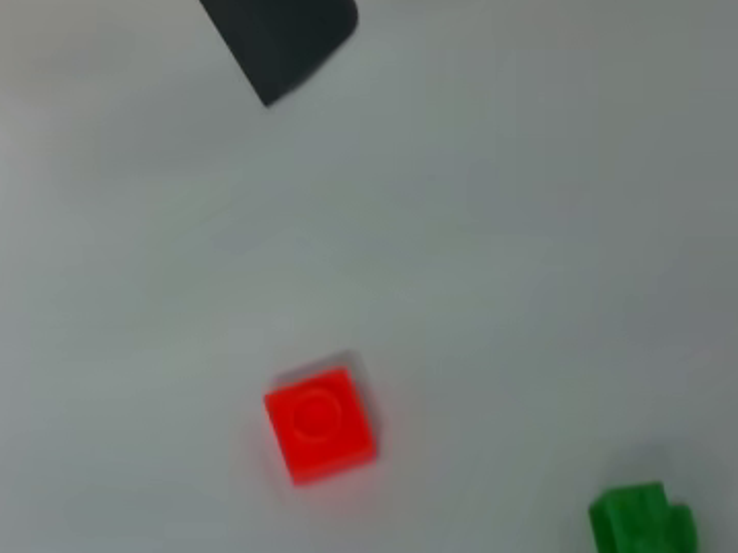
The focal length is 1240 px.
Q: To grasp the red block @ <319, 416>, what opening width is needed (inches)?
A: 0.6
